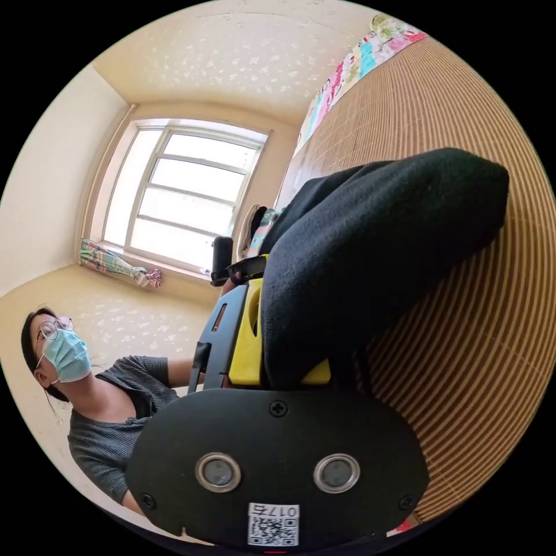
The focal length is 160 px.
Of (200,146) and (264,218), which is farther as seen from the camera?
(200,146)

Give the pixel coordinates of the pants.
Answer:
(376, 243)

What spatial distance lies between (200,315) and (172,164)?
6.231 feet

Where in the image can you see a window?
(185, 191)

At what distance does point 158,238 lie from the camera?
1661 mm

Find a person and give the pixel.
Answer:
[98, 399]

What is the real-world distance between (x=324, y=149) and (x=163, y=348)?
4.805ft

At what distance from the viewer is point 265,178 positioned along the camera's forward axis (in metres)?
1.50

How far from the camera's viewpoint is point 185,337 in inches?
46.22

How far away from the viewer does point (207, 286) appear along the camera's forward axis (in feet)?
5.68

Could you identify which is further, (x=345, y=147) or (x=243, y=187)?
(x=243, y=187)

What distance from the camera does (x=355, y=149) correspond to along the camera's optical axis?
26.7 cm

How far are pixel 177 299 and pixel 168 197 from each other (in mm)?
1260

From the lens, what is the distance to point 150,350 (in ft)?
2.86

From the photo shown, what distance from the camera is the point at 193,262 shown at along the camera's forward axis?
1.79 metres

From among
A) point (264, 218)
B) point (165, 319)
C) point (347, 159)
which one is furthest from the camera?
point (165, 319)

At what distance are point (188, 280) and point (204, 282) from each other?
7.46 inches

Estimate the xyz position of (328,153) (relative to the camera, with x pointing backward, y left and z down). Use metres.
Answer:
(-0.411, -0.165, -0.421)

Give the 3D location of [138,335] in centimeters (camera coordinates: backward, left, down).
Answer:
(-92.0, 105.5, 39.2)

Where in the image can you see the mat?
(475, 347)

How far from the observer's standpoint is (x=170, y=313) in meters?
1.37
